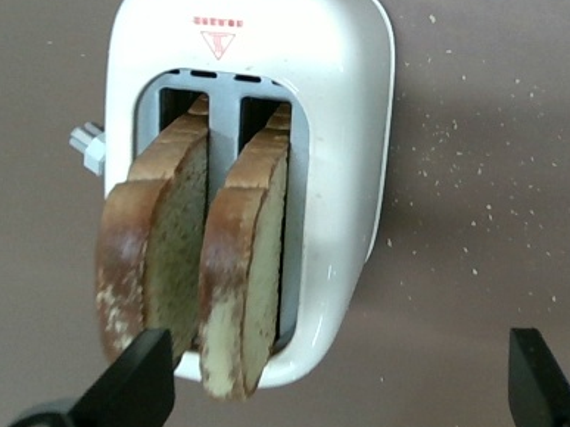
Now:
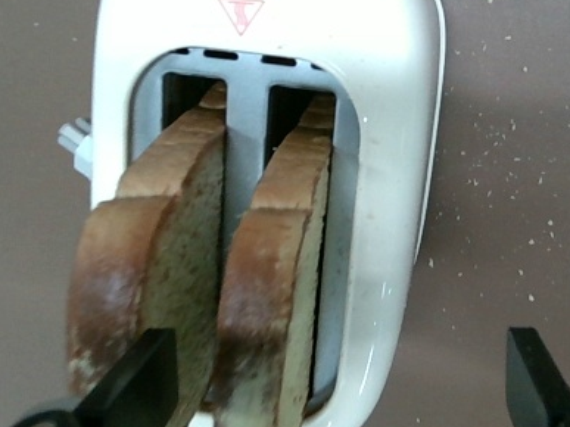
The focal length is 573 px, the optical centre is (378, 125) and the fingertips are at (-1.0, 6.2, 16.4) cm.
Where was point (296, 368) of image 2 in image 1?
[262, 308]
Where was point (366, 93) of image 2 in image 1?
[313, 102]
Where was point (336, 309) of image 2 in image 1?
[295, 269]
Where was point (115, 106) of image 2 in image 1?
[124, 114]
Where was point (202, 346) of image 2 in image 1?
[192, 297]
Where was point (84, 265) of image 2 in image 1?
[107, 226]
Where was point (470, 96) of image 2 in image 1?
[418, 101]
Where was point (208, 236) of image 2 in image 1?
[195, 212]
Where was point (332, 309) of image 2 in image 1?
[292, 269]
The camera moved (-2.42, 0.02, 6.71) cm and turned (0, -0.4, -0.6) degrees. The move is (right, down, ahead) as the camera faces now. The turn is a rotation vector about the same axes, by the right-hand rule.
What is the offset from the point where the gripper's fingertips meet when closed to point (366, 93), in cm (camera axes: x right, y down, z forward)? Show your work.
In image 1: (313, 102)
Lens distortion: small
Corrected for the turn = (313, 102) rotated by (0, 0.4, 0.6) degrees = (317, 101)
Shift in x = 317 - 366 = -49 px
Pixels from centre = 317 - 378 = -61 px
Depth = (focal length * move right - pixels from centre * move ahead) / shift = (573 * (-2.42) - (-61) * 6.71) / (-49) = (-1386.66 - (-409.31)) / (-49) = -977.35 / (-49) = 19.9 cm
Right of the camera = (x - centre x) * depth / focal length = (366 - 378) * 19.9 / 573 = -0.4 cm
Down from the camera = (y - centre y) * depth / focal length = (93 - 125) * 19.9 / 573 = -1.1 cm
Offset = (right, down, depth) - fingertips = (-0.4, -1.1, 19.9) - (-1.0, 6.2, 16.4) = (0.6, -7.3, 3.5) cm
Is that point where the fingertips would close? no
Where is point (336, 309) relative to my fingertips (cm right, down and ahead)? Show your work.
In image 1: (295, 269)
Lens distortion: small
Corrected for the turn = (295, 269) rotated by (0, 0.4, 0.6) degrees = (298, 268)
Shift in y = 268 - 309 = -41 px
Pixels from centre = 268 - 125 = 143 px
Depth = (focal length * move down - pixels from centre * move ahead) / shift = (573 * 0.02 - 143 * 6.71) / (-41) = (11.46 - 959.53) / (-41) = -948.07 / (-41) = 23.1 cm
Right of the camera = (x - centre x) * depth / focal length = (336 - 378) * 23.1 / 573 = -1.7 cm
Down from the camera = (y - centre y) * depth / focal length = (309 - 125) * 23.1 / 573 = 7.4 cm
Offset = (right, down, depth) - fingertips = (-1.7, 7.4, 23.1) - (-1.0, 6.2, 16.4) = (-0.7, 1.2, 6.7) cm
Is that point where the fingertips would close? no
